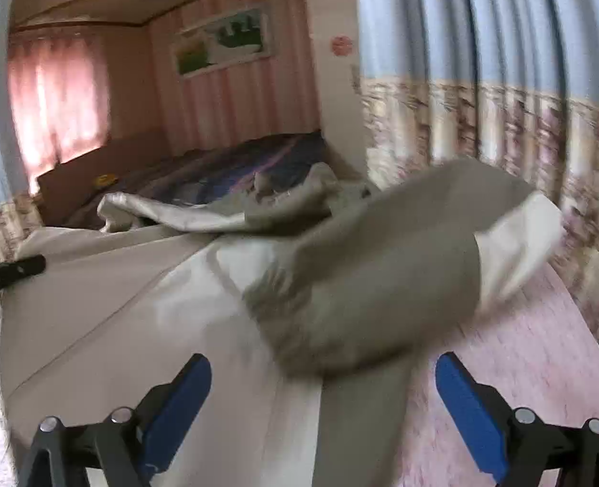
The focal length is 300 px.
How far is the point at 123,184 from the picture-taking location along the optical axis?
2373 millimetres

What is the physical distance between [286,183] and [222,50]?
8.381ft

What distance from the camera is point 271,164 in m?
1.877

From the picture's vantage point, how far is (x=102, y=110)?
2.495m

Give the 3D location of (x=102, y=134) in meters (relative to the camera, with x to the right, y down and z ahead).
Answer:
(-2.196, -1.257, 2.571)

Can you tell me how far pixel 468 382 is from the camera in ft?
0.261

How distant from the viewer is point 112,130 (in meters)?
2.735

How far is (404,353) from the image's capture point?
0.215 meters

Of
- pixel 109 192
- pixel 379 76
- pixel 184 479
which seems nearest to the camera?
pixel 184 479

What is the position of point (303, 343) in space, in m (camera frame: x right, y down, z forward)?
(0.002, 0.071, 0.202)

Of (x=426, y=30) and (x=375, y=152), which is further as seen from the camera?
(x=375, y=152)

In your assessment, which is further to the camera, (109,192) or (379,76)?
(109,192)

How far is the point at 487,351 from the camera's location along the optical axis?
0.670ft

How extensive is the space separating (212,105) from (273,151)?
1545mm

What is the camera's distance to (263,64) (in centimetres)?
287.1

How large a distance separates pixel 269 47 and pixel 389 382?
3468 millimetres

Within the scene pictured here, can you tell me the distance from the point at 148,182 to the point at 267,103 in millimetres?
1653
